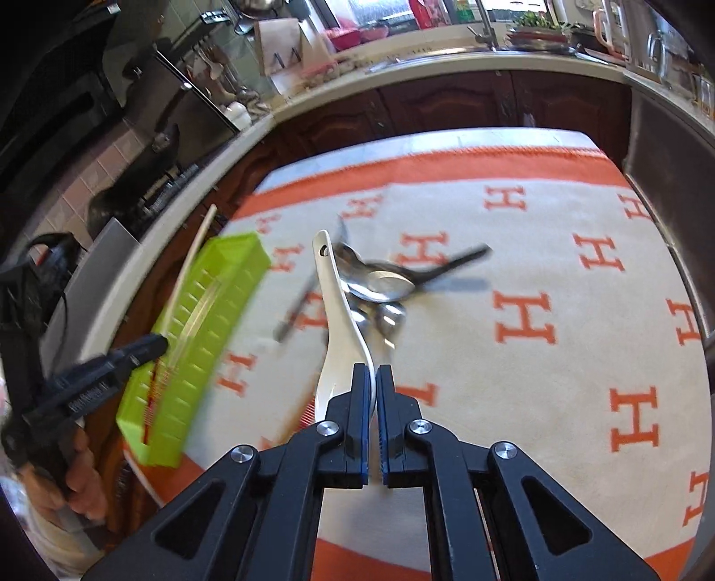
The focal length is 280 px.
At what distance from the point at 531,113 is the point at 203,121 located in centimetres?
97.9

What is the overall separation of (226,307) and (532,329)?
294 millimetres

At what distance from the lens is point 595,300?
0.541 ft

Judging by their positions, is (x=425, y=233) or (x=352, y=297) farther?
(x=425, y=233)

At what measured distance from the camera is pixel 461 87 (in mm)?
521

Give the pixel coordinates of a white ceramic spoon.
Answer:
(338, 313)

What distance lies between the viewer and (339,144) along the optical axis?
753 millimetres

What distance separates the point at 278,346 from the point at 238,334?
0.067 metres

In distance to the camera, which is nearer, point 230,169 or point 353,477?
point 353,477

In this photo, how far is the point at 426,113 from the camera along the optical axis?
61.4 cm

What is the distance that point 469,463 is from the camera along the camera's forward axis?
0.068m

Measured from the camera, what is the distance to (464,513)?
47 mm

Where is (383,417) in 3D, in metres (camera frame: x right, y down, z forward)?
(0.005, 0.038, 0.088)

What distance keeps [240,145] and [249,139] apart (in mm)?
44

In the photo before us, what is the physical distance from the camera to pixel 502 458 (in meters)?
0.063

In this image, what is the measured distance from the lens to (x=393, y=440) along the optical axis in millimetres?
77

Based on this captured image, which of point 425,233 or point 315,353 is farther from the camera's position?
point 425,233

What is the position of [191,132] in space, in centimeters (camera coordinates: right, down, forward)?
(-59.4, -57.9, 62.9)
